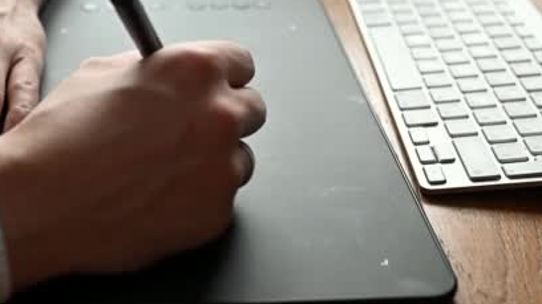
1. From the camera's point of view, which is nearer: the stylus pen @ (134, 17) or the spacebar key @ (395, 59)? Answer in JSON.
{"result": "stylus pen"}
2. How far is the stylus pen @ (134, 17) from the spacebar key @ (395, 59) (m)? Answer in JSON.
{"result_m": 0.250}
